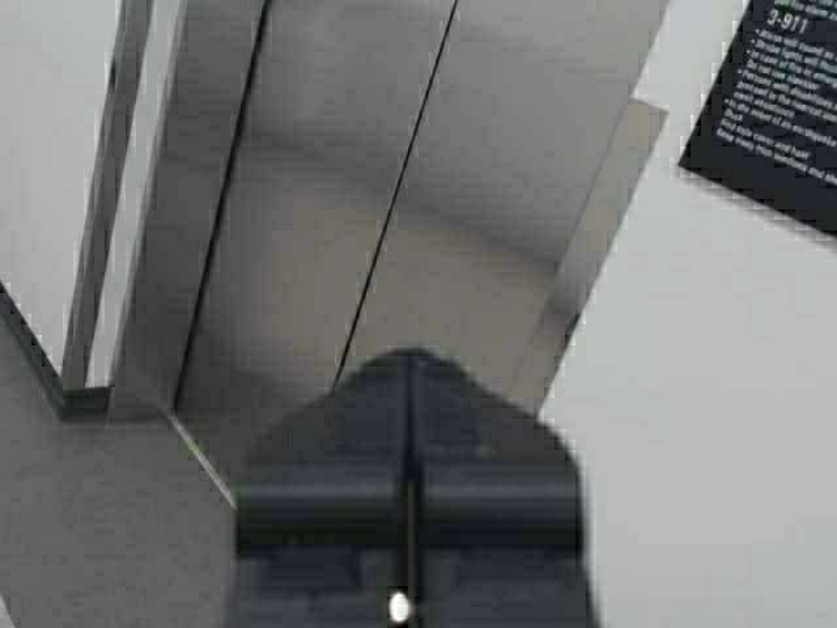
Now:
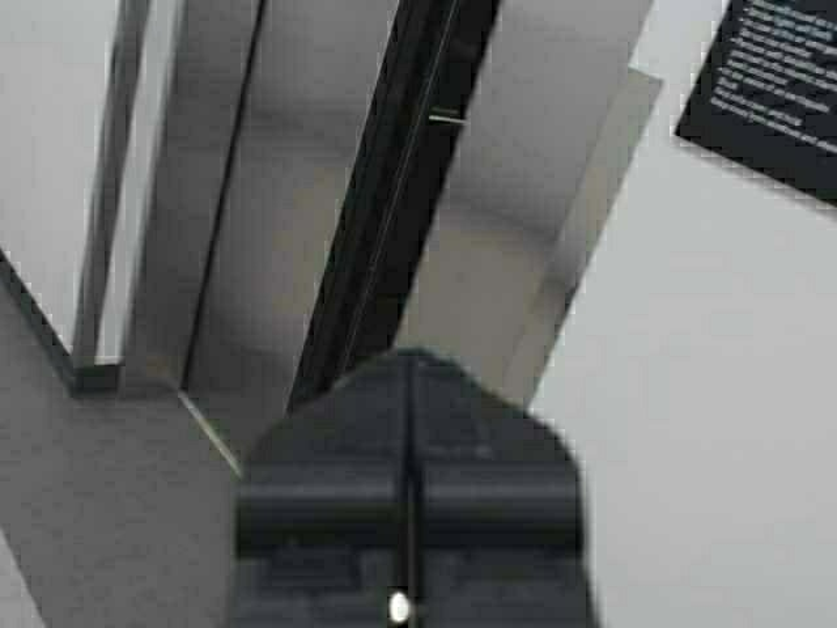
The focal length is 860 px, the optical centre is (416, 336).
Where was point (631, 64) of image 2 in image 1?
[632, 96]
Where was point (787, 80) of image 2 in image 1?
[794, 112]
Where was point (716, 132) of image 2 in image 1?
[720, 164]
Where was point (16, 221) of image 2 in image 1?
[9, 239]
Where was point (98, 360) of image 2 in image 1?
[88, 382]
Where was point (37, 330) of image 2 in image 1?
[26, 351]
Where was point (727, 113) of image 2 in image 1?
[733, 144]
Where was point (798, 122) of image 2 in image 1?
[805, 155]
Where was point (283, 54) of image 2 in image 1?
[282, 77]
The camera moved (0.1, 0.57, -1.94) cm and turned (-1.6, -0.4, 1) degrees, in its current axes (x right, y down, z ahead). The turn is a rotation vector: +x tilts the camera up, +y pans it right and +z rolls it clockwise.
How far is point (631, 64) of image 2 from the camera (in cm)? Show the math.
Match in image 1: (632, 96)
Lens distortion: small
Without the rotation = (632, 96) rotated by (1.6, 0.4, -1) degrees = (636, 66)
Disparity in x = 636 - 631 = 5 px, too small to triangulate
Estimated depth: about 83.0 cm
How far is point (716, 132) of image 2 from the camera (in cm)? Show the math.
Match in image 1: (720, 164)
Lens distortion: small
Without the rotation = (720, 164) rotated by (1.6, 0.4, -1) degrees = (725, 133)
Disparity in x = 725 - 716 = 9 px, too small to triangulate
Estimated depth: about 76.4 cm
